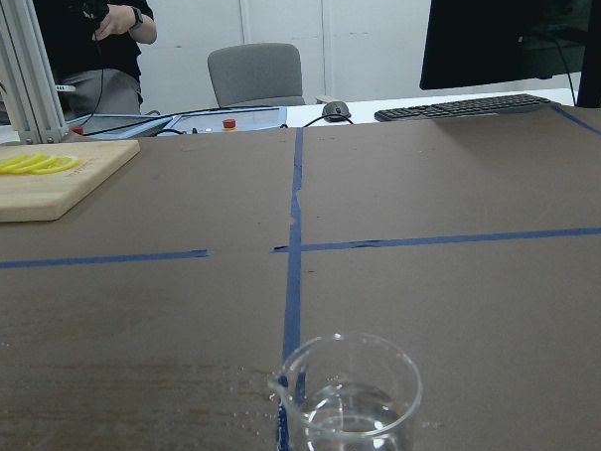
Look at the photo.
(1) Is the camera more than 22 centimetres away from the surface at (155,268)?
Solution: yes
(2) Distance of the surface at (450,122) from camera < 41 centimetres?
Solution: no
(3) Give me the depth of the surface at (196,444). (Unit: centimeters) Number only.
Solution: 21.3
